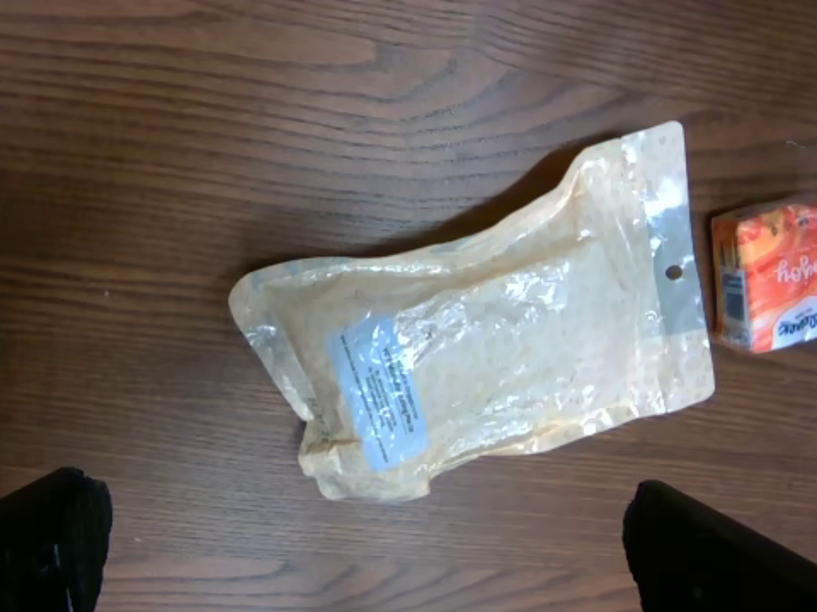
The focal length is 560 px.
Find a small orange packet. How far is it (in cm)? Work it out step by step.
Location: (773, 238)
Edge pixels: (773, 203), (778, 348)
Apparent size = sqrt((778 - 773)^2 + (348 - 203)^2) = 145 px
Actual size ≈ 7.6 cm
Depth = focal length * actual size / apparent size = 560 * 7.6 / 145 = 29.4 cm
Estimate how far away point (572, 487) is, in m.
0.332
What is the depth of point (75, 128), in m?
0.254
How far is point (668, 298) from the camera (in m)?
0.290
